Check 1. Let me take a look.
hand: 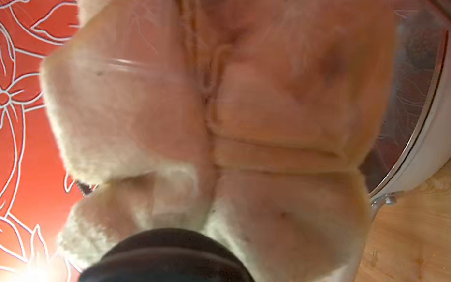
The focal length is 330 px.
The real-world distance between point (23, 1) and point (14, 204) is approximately 509 mm.
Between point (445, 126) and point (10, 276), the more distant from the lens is point (10, 276).
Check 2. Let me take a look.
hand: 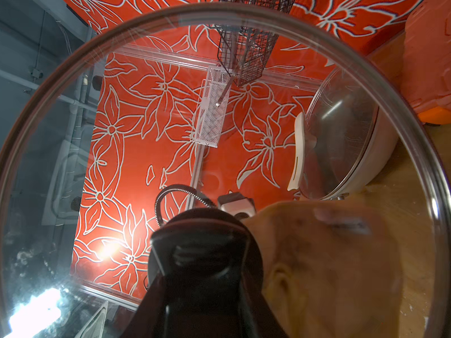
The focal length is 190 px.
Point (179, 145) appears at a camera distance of 822 mm.
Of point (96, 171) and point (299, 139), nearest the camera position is point (299, 139).
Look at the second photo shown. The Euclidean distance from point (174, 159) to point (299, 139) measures 535 mm.
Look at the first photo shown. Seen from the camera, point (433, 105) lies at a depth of 365 mm.
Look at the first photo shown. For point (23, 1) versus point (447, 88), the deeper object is point (23, 1).
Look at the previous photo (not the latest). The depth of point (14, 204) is 778 mm.
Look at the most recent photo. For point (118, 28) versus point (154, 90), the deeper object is point (154, 90).
